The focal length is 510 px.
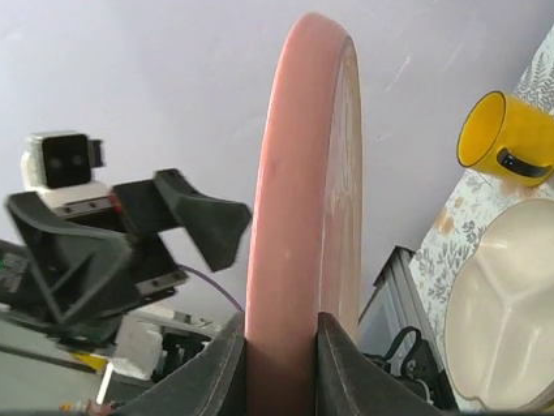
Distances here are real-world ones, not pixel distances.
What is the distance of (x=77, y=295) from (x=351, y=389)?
289 mm

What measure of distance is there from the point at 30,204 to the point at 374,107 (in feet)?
1.749

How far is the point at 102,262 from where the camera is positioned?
1.033 feet

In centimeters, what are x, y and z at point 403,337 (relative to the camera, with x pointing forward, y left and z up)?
(69.2, -17.5, -17.9)

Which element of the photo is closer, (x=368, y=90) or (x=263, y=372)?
(x=263, y=372)

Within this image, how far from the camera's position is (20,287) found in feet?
1.327

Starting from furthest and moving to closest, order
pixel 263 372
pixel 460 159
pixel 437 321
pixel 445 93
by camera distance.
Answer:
pixel 445 93, pixel 437 321, pixel 460 159, pixel 263 372

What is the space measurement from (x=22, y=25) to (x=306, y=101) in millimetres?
727

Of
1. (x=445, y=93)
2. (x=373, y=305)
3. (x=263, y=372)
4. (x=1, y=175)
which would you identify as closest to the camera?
(x=263, y=372)

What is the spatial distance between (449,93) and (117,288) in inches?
23.29

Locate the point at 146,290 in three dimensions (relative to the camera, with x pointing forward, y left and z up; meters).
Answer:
(0.377, 0.096, -0.061)

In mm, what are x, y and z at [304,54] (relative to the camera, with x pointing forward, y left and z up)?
(133, -7, 39)

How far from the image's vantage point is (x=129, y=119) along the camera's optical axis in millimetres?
783

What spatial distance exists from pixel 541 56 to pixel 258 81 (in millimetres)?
374

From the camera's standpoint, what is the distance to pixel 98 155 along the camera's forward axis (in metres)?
0.431

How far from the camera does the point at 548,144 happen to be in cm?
54.3

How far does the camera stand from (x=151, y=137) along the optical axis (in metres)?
0.797

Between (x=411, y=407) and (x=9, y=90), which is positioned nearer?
(x=411, y=407)

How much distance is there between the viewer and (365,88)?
29.41 inches

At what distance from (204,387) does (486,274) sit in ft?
1.683

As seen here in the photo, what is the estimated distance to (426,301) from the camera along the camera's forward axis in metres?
0.738

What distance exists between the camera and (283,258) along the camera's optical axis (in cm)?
11.6

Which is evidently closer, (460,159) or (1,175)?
(460,159)
